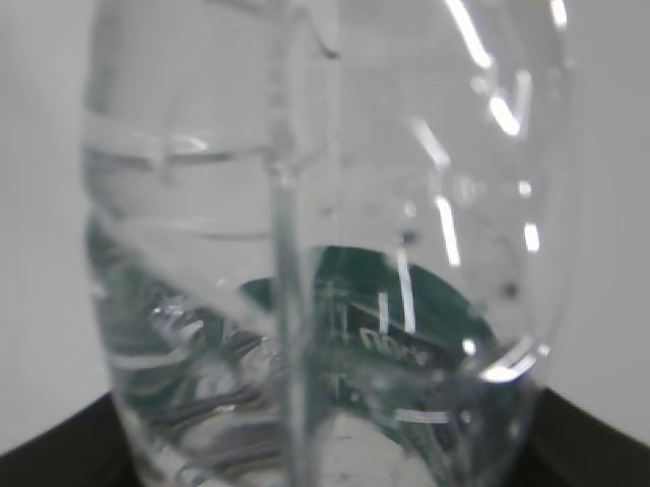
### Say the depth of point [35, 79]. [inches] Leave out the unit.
12.1

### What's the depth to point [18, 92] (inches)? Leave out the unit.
11.9

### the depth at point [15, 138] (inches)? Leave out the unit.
11.9

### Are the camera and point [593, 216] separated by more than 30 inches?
No.

